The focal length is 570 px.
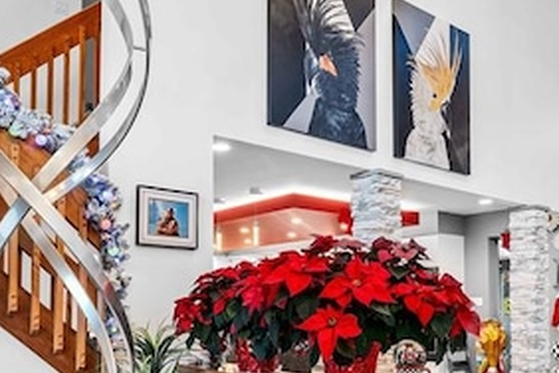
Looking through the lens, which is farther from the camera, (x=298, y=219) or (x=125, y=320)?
(x=298, y=219)

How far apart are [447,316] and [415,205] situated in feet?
15.2

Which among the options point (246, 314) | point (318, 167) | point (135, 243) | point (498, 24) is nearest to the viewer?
point (246, 314)

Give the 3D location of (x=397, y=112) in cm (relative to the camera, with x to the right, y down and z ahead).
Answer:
(98, -58, 495)

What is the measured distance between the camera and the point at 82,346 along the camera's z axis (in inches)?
106

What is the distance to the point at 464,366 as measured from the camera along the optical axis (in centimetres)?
767

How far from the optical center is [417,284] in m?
1.91

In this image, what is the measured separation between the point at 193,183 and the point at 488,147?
3.42 meters

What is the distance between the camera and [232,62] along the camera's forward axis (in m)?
3.95

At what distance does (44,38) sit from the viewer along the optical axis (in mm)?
3829

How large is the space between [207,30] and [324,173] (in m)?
1.53

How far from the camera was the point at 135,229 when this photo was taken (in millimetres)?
3280

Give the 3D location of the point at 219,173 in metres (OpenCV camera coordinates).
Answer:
(-0.50, -0.08, 4.76)

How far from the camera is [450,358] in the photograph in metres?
7.52

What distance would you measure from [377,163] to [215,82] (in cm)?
159

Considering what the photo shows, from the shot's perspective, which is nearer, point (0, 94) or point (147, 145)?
point (0, 94)

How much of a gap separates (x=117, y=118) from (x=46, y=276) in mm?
1007

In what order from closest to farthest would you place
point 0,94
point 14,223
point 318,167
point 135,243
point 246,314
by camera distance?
point 14,223 < point 246,314 < point 0,94 < point 135,243 < point 318,167

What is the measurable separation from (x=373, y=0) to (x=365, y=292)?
11.9ft

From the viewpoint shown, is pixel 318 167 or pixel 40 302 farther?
pixel 318 167

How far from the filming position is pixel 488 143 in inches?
228

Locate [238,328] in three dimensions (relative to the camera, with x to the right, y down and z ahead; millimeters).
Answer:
(-153, 536, 2075)

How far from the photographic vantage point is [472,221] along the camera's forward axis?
7.92 meters
